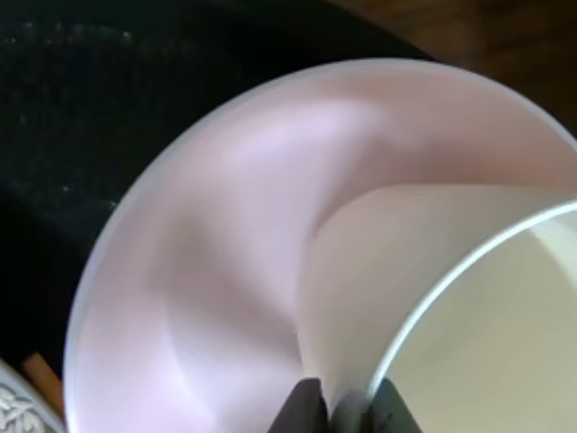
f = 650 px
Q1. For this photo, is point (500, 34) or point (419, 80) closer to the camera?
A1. Point (419, 80)

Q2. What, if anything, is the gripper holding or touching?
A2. The rim of the cream cup-like container

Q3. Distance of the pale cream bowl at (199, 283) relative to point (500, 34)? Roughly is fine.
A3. 4 in

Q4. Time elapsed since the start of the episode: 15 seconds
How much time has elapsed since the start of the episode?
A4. 15 seconds

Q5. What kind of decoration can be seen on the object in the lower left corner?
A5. It has an ornate, raised-looking pattern in white and grey.

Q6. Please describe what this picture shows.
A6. A close view from above shows a cream-coloured cup-like container resting inside a larger pale pink bowl, with dark gripper tips at the bottom edge and a dark surface behind.

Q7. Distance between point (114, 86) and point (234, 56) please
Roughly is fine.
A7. 1 in

